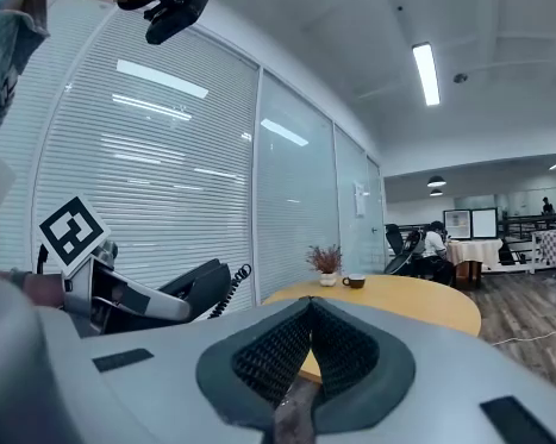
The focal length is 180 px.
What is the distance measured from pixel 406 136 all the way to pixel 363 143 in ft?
4.408

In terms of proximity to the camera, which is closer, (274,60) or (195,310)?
(195,310)

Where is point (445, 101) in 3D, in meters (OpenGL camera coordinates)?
(3.223, 2.416, -2.146)

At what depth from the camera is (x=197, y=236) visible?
2.943ft

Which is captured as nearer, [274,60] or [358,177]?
[274,60]

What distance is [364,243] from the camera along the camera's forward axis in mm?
2328

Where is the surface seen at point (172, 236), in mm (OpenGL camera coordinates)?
(-502, -70, -818)

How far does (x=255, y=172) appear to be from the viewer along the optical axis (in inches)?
43.86

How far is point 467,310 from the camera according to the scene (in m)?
0.421

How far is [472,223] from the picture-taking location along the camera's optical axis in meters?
1.637

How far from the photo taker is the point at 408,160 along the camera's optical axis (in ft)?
9.382

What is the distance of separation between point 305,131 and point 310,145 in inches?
5.45

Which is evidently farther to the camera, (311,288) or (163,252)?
(311,288)

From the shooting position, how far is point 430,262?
1.780m

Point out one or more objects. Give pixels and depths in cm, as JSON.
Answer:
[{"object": "small plant", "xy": [322, 260], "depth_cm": 104.9}, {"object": "handset", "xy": [200, 285], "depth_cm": 21.3}]

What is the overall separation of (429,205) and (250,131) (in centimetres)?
501.1

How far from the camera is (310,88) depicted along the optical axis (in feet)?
5.219

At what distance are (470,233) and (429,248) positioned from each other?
78.2cm
